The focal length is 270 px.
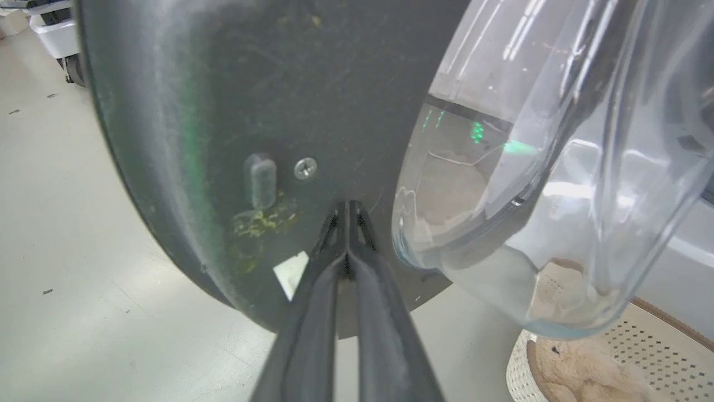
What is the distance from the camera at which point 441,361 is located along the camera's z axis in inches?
19.89

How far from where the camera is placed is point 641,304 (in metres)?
0.406

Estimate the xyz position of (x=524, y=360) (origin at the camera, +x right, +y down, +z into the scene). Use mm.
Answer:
(267, 261, 417)

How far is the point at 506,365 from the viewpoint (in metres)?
0.494

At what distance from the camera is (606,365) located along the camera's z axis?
0.367m

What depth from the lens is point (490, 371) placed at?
0.490 m

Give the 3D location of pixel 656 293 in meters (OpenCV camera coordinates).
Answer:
(0.509, 0.166, 0.427)

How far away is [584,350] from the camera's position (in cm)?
39.3

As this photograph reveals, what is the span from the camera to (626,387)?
0.342 m

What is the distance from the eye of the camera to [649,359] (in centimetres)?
42.1

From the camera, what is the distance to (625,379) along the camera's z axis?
1.136 feet

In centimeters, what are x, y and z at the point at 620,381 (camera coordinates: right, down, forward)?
(36.7, 25.8, 34.8)
